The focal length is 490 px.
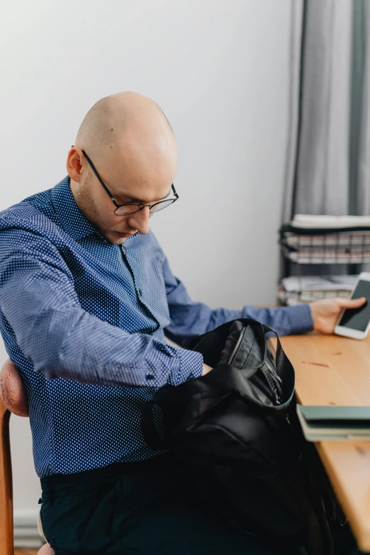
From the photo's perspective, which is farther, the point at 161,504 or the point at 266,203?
the point at 266,203

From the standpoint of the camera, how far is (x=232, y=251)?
6.12 feet

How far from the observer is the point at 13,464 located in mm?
1896

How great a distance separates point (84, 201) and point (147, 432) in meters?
0.52

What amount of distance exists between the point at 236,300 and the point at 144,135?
1.02 meters

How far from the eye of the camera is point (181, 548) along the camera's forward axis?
0.91 m

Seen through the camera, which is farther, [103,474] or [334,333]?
[334,333]

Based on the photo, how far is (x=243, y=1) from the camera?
65.9 inches

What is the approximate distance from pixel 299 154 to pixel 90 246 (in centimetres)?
92

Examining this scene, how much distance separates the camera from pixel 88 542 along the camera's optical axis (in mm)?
957

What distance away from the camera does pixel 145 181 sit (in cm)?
101

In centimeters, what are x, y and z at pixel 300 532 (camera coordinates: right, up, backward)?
(20, -45, -86)

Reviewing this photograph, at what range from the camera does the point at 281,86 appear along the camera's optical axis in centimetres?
174

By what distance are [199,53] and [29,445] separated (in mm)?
1582

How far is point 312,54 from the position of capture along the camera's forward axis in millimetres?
1625

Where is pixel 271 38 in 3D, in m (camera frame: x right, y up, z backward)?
(0.30, 0.83, -1.70)

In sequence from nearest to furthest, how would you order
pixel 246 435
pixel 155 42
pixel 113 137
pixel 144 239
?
1. pixel 246 435
2. pixel 113 137
3. pixel 144 239
4. pixel 155 42

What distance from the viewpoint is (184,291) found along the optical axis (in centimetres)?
150

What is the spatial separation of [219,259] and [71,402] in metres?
0.97

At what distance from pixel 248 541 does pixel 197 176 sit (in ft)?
4.05

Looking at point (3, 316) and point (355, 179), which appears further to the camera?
point (355, 179)

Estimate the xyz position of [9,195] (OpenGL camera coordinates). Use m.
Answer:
(-0.63, 0.29, -1.76)

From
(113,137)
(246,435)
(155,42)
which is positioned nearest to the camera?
(246,435)
